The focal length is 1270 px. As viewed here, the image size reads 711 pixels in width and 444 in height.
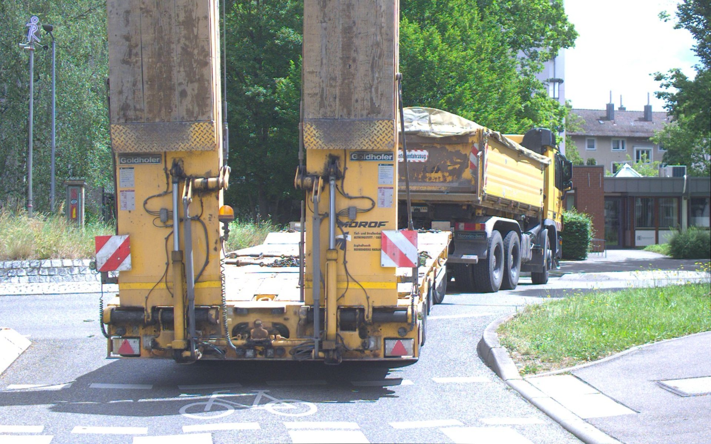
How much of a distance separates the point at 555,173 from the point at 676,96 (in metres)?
21.3

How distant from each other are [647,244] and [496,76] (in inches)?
809

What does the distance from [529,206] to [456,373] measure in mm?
12049

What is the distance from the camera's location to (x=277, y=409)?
9.48 meters

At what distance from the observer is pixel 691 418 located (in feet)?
28.8

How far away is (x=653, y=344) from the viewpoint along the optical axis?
12164 millimetres

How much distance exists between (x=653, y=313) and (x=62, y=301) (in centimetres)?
904

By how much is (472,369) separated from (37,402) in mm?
4006

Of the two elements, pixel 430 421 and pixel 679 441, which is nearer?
pixel 679 441

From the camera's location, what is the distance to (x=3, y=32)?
45.0 meters

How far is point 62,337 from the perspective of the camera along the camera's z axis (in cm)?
1423

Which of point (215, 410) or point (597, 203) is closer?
point (215, 410)

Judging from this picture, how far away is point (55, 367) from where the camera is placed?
38.5 ft

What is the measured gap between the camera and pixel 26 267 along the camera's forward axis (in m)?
22.0

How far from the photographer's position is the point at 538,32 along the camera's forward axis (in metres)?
45.0

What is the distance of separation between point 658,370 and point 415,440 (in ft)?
10.5

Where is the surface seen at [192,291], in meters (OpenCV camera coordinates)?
(-1.26, 0.58, 9.94)

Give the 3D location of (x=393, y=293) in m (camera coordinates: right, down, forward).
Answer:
(0.31, 0.58, 9.78)

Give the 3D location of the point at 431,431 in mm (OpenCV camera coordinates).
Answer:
(538, 1457, 8709)

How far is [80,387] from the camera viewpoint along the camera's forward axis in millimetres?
10489

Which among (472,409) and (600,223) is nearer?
(472,409)

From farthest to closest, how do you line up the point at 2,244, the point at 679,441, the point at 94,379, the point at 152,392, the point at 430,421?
the point at 2,244, the point at 94,379, the point at 152,392, the point at 430,421, the point at 679,441

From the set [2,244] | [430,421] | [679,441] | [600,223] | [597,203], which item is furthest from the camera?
[597,203]
